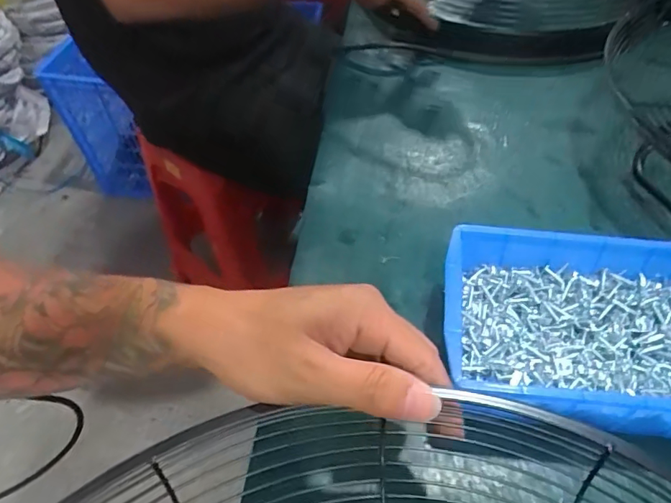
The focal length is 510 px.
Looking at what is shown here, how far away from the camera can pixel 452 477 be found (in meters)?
0.320

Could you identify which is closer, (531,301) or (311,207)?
(531,301)

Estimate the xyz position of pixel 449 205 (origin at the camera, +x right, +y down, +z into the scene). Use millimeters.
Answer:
(112, -45, 489)

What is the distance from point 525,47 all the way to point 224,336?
0.614m

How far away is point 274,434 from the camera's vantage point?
326 millimetres

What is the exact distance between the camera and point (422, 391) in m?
0.244

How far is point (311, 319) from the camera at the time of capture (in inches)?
10.00

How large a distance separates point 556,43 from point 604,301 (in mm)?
463

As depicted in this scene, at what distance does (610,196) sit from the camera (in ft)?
1.573

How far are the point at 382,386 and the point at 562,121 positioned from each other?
0.451 metres

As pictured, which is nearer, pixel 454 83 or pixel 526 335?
pixel 526 335

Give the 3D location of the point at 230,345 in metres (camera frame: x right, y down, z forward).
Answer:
(-0.052, 0.047, 0.261)

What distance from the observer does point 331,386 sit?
0.242 meters

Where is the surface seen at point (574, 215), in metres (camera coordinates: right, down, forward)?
(0.231, -0.035, 0.474)

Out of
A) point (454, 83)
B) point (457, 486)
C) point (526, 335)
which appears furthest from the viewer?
point (454, 83)

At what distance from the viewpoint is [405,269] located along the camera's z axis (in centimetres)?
43.8

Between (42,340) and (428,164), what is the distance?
0.365m

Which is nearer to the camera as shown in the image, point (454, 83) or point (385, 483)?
point (385, 483)

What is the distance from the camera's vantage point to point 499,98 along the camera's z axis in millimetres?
604

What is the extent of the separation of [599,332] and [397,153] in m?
0.265

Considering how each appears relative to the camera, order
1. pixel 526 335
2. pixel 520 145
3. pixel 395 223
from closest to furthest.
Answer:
pixel 526 335
pixel 395 223
pixel 520 145

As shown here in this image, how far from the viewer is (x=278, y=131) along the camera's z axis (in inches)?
27.91

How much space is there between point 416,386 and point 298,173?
1.720 ft
